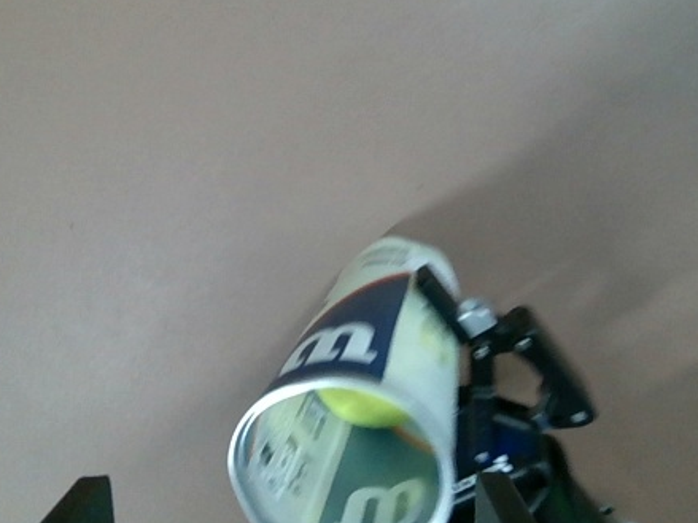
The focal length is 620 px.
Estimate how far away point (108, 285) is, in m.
0.433
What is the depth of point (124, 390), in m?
0.452
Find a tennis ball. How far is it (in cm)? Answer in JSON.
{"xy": [361, 409], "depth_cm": 28.2}
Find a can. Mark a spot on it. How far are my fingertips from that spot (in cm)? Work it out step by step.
Where the fingertips would meet: pixel (295, 484), depth ≈ 16.4 cm
Can: pixel (341, 464), depth ≈ 26.6 cm
Forward = object depth - fingertip depth = 26.6 - 16.4 = 10.2 cm
Right of the fingertips ≈ 1.3 cm
Down from the fingertips ≈ 2.9 cm
Straight-line distance = sqrt(forward^2 + right^2 + down^2) = sqrt(10.2^2 + 1.3^2 + 2.9^2) = 10.7 cm
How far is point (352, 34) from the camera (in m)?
0.367
